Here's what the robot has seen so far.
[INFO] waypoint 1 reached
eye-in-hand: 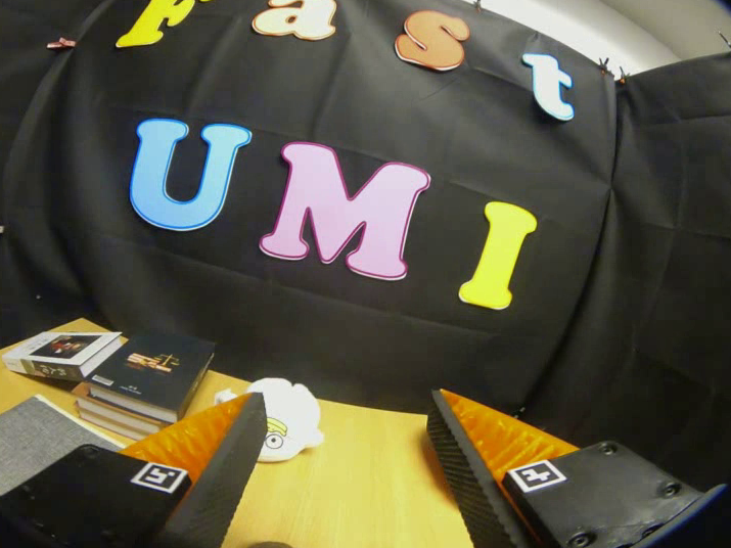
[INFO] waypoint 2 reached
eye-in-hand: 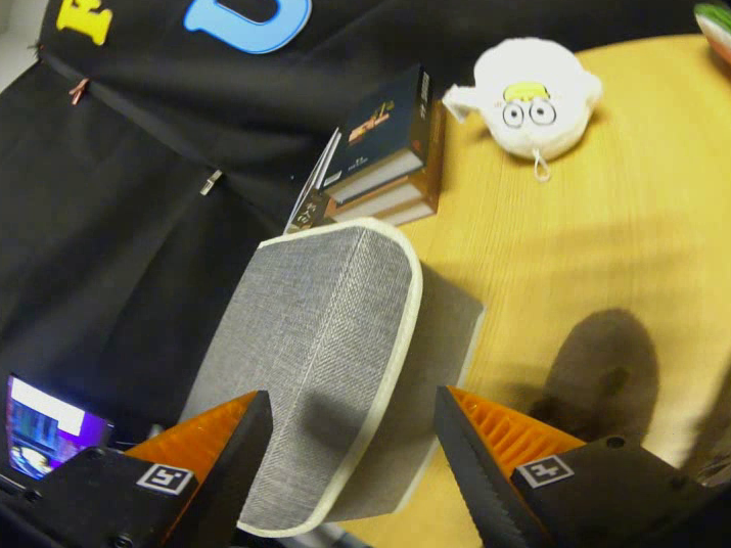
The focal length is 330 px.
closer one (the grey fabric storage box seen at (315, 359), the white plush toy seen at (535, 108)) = the grey fabric storage box
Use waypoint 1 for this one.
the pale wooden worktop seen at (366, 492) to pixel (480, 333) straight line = 57.9cm
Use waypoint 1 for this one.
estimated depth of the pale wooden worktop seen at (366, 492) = 43.7cm
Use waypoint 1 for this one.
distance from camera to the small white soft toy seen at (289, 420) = 48.6cm
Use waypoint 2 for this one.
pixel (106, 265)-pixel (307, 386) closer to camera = pixel (307, 386)
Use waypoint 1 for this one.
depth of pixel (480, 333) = 87.4cm
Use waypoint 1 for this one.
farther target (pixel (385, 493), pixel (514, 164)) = pixel (514, 164)
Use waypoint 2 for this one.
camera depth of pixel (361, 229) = 22.1cm
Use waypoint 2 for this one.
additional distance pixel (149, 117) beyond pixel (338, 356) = 64.8cm
